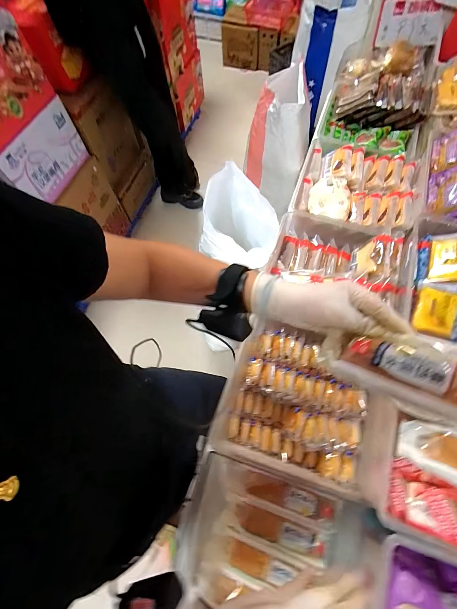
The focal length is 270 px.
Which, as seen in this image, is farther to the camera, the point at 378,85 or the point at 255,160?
the point at 255,160

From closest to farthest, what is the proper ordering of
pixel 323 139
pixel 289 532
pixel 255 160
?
pixel 289 532, pixel 323 139, pixel 255 160

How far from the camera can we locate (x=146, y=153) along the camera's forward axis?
1.635 meters

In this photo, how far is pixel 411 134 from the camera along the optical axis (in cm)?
85.0

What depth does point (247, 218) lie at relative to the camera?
0.787 m

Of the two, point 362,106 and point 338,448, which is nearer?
point 338,448

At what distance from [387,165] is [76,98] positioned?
121.7cm

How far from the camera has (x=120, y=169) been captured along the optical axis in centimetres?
147.3

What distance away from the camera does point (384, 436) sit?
486 mm

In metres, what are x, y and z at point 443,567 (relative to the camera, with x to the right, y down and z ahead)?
(0.310, 0.380, 0.338)

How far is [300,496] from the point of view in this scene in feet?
1.668

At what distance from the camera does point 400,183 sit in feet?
2.440

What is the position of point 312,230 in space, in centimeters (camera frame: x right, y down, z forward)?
(23.7, -19.8, 75.7)

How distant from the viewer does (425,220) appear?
0.583m

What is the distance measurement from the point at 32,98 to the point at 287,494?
4.617ft

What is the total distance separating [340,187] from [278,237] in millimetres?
207

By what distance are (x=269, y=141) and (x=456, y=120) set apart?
57.4 centimetres

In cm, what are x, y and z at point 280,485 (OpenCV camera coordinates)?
(11.1, 38.1, 52.4)

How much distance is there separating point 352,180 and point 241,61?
219.5cm

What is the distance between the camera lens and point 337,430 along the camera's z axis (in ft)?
1.666

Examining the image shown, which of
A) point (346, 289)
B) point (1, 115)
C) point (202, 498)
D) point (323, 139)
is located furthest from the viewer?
point (1, 115)

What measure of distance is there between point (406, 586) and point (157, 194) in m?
1.872

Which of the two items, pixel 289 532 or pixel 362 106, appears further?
pixel 362 106
